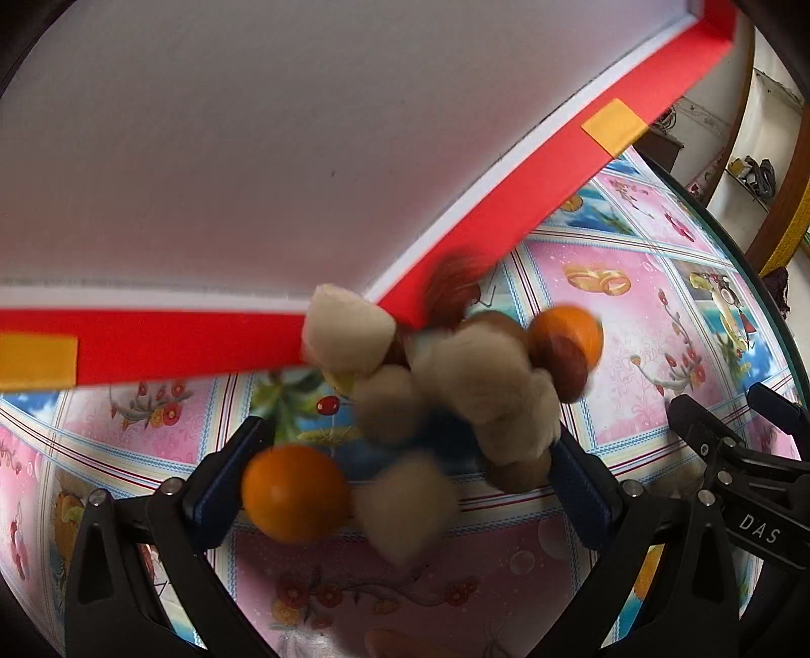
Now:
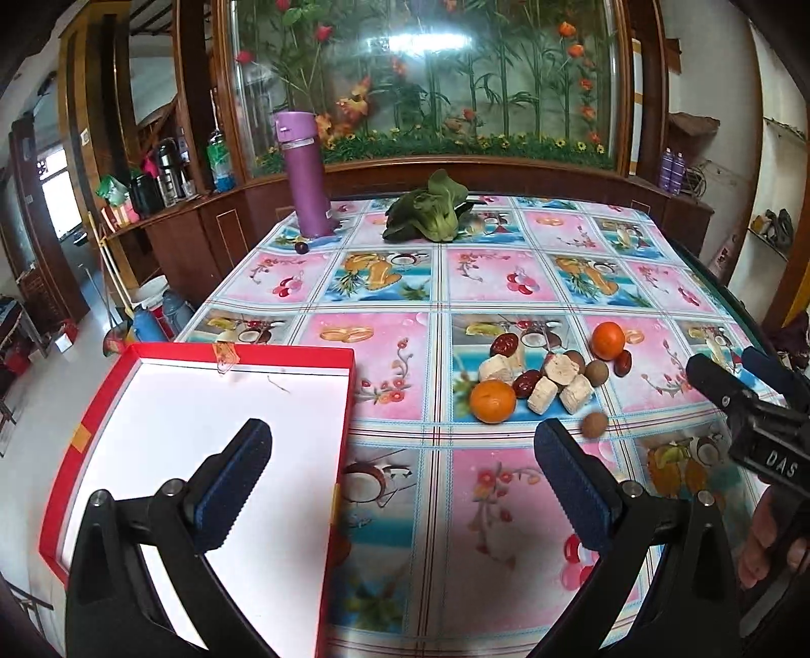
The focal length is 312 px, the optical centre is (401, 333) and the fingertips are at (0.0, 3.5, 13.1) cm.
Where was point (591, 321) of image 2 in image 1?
[541, 254]
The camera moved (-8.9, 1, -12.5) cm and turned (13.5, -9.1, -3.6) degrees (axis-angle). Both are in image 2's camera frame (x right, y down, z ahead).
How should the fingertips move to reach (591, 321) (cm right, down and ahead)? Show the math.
In image 1: (541, 254)
Lens distortion: too large to triangulate
Depth ≈ 29.0 cm
Right of the camera ≈ 20.3 cm
Down from the camera ≈ -1.3 cm
From the fingertips = (right, down, depth) - fingertips = (20.3, -1.3, 29.0) - (0.0, 3.5, 13.1) = (20.3, -4.8, 15.9) cm
Between the fingers? no
